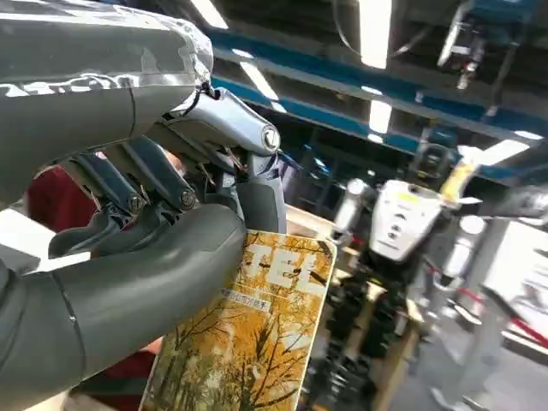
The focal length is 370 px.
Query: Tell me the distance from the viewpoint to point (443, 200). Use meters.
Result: Depth: 1.602 meters.
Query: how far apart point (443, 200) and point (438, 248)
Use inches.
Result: Around 8.3 inches, point to point.
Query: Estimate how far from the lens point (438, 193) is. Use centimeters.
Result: 163.5 centimeters, roughly.
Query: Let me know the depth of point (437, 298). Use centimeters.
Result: It's about 162.5 centimeters away.
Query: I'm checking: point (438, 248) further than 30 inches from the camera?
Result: Yes
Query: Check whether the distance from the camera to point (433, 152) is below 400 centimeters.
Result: Yes
